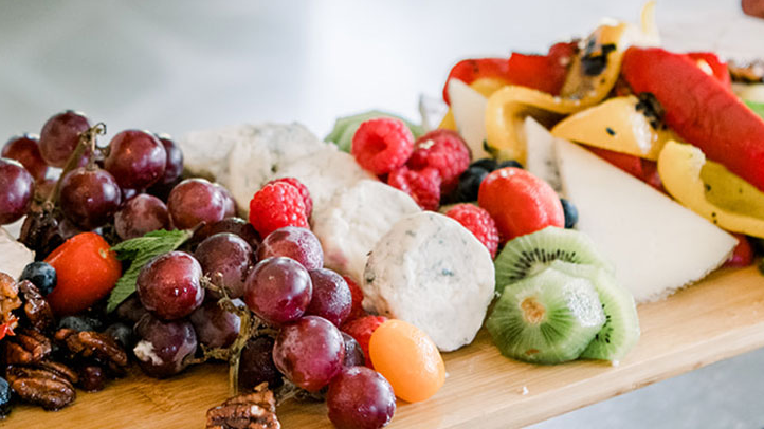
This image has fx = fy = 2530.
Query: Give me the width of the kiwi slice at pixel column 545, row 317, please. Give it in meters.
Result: 0.04m
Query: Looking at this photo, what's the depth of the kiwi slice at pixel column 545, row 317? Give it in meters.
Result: 0.96m
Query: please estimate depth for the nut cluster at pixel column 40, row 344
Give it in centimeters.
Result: 93cm
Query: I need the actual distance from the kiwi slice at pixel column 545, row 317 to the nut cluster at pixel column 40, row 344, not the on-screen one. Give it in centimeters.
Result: 19cm
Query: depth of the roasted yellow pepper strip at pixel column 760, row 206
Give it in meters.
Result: 1.03m
